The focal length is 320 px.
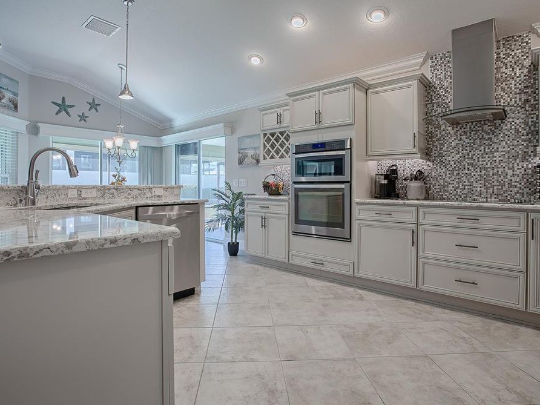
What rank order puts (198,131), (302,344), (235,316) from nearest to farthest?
(302,344)
(235,316)
(198,131)

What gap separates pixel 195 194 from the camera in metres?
6.37

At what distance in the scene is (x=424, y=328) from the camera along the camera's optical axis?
2392 mm

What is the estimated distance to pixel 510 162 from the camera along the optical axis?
2.95m

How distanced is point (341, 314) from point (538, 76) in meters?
2.54

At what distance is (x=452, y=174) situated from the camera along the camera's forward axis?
3.30 m

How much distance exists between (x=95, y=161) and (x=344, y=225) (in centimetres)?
536

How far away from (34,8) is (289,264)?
4353 mm

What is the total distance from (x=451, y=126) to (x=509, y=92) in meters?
0.54

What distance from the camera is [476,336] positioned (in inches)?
88.9

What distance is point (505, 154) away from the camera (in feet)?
9.77

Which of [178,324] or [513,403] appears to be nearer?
[513,403]

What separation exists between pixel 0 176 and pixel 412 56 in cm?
600

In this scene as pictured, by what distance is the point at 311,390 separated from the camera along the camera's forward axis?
1.67 metres

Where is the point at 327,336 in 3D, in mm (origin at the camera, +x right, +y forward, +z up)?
(401, 2247, -943)

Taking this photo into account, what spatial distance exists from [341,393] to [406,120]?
2.65m

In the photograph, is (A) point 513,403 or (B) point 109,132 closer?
(A) point 513,403

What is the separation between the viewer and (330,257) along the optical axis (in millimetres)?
3534

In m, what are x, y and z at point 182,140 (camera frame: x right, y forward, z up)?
(-1.81, 6.50, 1.29)

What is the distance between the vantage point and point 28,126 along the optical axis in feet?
17.8

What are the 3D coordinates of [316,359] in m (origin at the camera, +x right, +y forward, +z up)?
(0.29, 1.96, -0.96)

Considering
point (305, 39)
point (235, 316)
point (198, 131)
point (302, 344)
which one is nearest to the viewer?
point (302, 344)

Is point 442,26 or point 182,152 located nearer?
point 442,26
